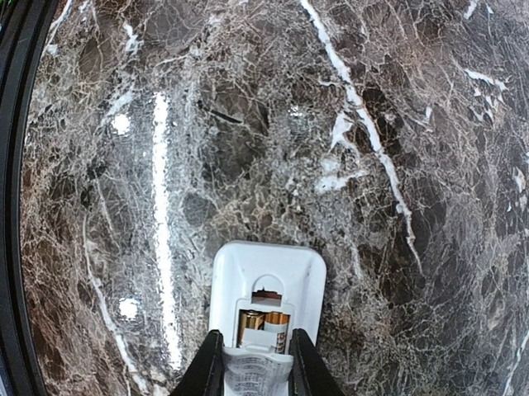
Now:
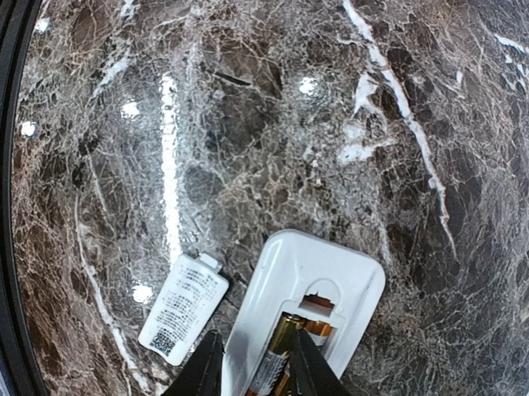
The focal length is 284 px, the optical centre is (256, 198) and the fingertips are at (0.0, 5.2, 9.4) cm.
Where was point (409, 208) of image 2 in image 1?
[378, 230]
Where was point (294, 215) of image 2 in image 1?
[277, 237]
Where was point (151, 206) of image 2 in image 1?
[153, 227]
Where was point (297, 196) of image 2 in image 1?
[280, 221]
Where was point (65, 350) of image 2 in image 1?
[69, 355]
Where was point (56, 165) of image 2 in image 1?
[65, 186]
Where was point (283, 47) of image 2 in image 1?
[270, 88]
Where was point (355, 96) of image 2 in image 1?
[332, 133]
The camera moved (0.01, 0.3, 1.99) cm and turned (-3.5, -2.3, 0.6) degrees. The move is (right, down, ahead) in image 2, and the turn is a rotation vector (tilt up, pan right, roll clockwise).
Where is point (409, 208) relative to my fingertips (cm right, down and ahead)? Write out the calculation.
In image 1: (378, 230)
Lens distortion: too large to triangulate
Depth ≈ 11.0 cm
Right of the camera ≈ 6.6 cm
Down from the camera ≈ 0.4 cm
From the fingertips = (right, down, depth) − fingertips = (6.6, 0.4, 11.0) − (0.0, 5.2, 9.4) = (6.6, -4.8, 1.6) cm
Would closing now pinch that exact spot? no
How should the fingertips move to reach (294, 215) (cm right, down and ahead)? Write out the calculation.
In image 1: (277, 237)
Lens distortion: small
Corrected for the turn = (277, 237) rotated by (3.5, 2.3, -0.6) degrees = (289, 219)
Parallax in x = 289 − 294 = -5 px, too small to triangulate
Depth ≈ 11.4 cm
Right of the camera = (x − centre x) × depth / focal length = (294 − 256) × 11.4 / 284 = 1.5 cm
Down from the camera = (y − centre y) × depth / focal length = (215 − 198) × 11.4 / 284 = 0.7 cm
From the fingertips = (right, down, depth) − fingertips = (1.5, 0.7, 11.4) − (0.0, 5.2, 9.4) = (1.5, -4.5, 2.0) cm
Would closing now pinch that exact spot? no
